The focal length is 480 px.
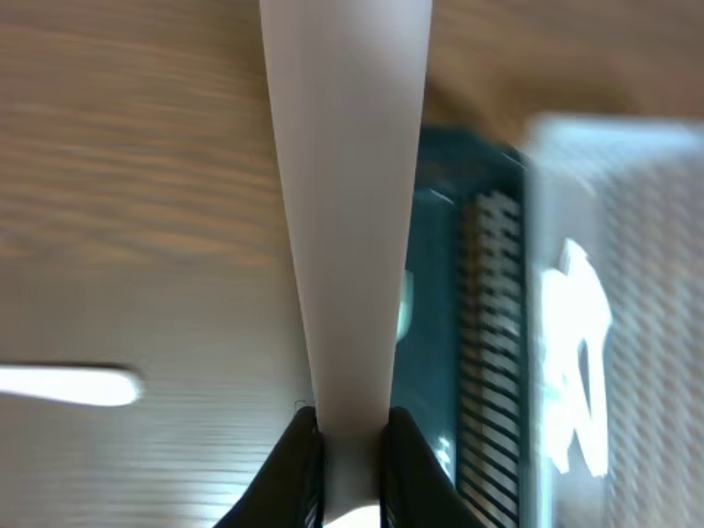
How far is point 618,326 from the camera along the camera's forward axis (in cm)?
39.0

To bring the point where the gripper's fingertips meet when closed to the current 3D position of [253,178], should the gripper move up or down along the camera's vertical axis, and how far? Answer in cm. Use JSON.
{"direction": "up", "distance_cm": 9.2}

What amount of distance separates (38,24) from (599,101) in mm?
407

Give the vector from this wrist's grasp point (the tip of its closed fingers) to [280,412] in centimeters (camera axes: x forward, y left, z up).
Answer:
(23.3, 4.7, -6.9)

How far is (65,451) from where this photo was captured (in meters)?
0.296

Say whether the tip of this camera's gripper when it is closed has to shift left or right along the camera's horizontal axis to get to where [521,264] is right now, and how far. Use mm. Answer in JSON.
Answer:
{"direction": "right", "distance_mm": 100}

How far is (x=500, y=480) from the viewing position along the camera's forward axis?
29.7cm

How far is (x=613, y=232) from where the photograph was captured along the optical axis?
372 mm

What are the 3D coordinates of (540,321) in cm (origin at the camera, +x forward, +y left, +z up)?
(27.3, -10.8, -3.3)

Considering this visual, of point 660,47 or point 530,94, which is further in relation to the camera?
point 660,47

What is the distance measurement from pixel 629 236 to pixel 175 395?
352 mm

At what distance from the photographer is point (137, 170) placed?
30.5cm

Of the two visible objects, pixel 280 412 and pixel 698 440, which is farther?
pixel 698 440

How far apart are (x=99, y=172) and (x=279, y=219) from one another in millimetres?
118

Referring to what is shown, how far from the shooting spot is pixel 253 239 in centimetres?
32.3

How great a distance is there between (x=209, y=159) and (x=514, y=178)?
194 millimetres

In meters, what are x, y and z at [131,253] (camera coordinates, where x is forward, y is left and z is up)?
(0.305, 0.143, 0.007)

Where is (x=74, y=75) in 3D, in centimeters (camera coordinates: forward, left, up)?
(29.5, 17.5, 11.9)

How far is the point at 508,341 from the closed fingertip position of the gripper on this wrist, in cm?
21.6

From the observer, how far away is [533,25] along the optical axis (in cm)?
37.2

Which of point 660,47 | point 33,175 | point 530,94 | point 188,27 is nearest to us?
point 33,175

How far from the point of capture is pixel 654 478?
40.4 cm

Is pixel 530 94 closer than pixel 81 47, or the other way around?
pixel 81 47

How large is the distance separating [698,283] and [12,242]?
0.495 meters

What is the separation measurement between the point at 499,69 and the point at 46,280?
351 millimetres

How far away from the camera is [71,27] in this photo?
29.5 cm

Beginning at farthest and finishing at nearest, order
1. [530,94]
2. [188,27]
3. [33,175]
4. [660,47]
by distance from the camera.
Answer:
[660,47] > [530,94] > [188,27] > [33,175]
